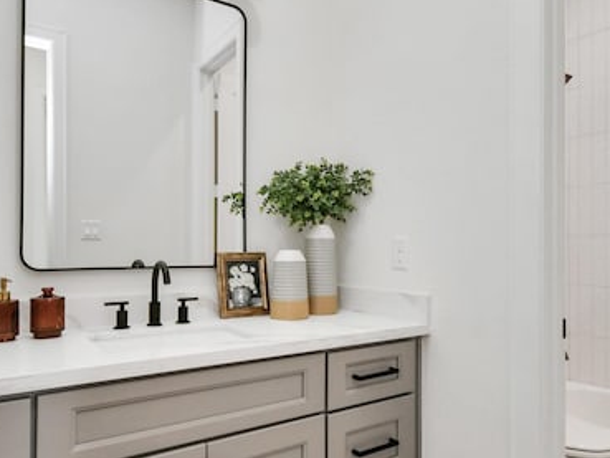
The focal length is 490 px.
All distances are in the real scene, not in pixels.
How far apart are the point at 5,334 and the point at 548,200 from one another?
1488 millimetres

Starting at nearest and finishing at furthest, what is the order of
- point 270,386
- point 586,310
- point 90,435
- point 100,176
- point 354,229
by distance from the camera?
point 90,435
point 270,386
point 100,176
point 354,229
point 586,310

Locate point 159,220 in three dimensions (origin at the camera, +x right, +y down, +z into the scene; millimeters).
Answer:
(-503, -25, 1686)

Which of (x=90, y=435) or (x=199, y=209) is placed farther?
(x=199, y=209)

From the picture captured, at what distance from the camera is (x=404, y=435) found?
1.54 metres

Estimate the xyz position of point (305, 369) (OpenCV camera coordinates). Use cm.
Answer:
(0, 39, 133)

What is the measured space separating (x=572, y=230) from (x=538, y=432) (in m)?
1.88

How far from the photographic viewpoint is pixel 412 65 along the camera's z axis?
172cm

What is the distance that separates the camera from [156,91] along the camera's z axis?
170cm

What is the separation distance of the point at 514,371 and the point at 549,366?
0.09 metres

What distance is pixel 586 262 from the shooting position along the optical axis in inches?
108

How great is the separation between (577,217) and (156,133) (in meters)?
2.37

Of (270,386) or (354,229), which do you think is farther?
(354,229)

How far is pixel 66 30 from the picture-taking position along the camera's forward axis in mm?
1540

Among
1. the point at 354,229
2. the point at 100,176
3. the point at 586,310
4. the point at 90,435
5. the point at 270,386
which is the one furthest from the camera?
the point at 586,310

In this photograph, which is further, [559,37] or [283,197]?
[283,197]

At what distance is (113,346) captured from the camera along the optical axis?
127 centimetres

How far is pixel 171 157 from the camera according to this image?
1730mm

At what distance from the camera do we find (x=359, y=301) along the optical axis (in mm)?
1860

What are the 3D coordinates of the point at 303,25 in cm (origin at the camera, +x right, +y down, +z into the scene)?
(-1, -84, 207)

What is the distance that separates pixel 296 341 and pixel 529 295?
0.64 meters

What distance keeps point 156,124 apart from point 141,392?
0.97m

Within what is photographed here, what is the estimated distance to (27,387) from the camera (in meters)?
0.93
